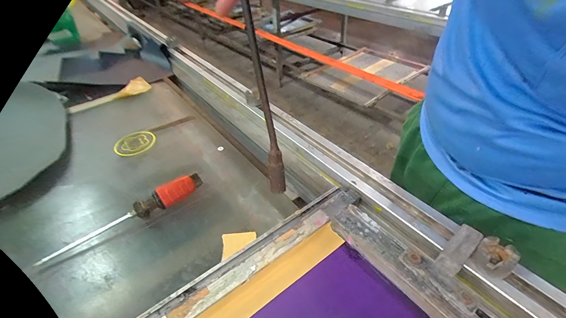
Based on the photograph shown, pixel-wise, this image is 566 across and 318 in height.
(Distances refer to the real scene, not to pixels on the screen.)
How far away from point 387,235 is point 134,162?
1.507ft

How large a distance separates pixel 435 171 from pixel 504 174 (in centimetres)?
11.1

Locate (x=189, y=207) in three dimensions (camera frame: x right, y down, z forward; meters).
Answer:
(-0.149, 0.076, 0.441)

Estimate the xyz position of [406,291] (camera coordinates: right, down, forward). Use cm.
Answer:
(14.1, 15.0, 31.7)

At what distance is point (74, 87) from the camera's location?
2.326 feet

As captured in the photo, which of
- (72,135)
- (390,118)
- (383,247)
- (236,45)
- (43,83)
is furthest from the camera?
(236,45)

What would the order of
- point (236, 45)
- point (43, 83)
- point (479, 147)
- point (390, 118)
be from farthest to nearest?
1. point (236, 45)
2. point (390, 118)
3. point (43, 83)
4. point (479, 147)

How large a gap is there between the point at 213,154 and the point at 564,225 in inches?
20.29

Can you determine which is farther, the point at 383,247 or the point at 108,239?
the point at 108,239

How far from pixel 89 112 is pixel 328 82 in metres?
1.480

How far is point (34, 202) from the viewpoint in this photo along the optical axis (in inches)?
17.50

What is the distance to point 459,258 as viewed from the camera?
1.044ft

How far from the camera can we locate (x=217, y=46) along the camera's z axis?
2.624 meters

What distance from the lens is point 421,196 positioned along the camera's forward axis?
0.464 meters

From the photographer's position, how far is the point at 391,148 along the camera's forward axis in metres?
1.622

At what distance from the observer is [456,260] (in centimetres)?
31.8

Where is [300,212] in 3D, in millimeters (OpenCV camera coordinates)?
(25, 76, 398)

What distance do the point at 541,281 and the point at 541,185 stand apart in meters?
0.105

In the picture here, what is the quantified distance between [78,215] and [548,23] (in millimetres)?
585

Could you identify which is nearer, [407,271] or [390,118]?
[407,271]

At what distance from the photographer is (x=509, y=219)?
14.34 inches

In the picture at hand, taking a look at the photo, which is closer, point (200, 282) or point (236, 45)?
point (200, 282)

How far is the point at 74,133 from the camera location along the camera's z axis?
59.6 centimetres
